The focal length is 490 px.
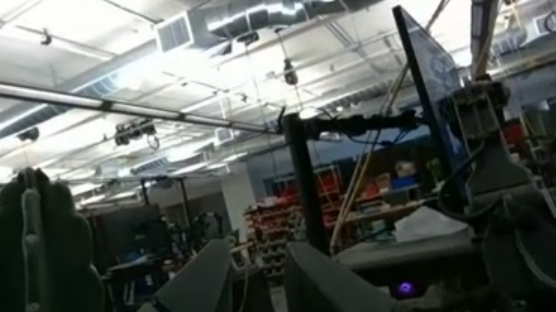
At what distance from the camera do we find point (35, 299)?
8.35 inches

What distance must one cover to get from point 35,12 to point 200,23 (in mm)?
1263

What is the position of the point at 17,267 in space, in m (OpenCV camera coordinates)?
(-0.126, 0.054, 0.218)

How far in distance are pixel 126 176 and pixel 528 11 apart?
4574 millimetres

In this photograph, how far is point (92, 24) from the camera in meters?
3.787

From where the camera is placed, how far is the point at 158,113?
5154mm

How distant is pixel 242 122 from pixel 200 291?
5424 mm

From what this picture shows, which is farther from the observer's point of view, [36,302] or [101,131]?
[101,131]

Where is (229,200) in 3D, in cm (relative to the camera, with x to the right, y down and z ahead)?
(-54.5, 48.2, 525.5)

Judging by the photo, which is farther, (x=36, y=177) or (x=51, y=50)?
(x=51, y=50)

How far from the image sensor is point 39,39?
145.37 inches

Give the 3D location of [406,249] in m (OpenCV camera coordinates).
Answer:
(0.295, 0.221, 1.176)

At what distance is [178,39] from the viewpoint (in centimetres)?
396.9

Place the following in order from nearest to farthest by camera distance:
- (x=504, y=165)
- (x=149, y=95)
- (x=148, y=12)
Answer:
(x=504, y=165) < (x=148, y=12) < (x=149, y=95)

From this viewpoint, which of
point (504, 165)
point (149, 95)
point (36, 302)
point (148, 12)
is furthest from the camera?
point (149, 95)

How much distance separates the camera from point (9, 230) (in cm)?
22.4

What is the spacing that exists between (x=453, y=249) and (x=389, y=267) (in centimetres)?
14.1

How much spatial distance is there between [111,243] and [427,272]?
4041 mm

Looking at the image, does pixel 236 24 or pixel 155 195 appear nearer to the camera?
pixel 236 24

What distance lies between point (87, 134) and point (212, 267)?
5.569 meters

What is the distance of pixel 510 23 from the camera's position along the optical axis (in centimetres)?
546.8

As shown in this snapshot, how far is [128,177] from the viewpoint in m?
5.224

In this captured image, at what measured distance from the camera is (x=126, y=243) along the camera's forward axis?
4636 mm
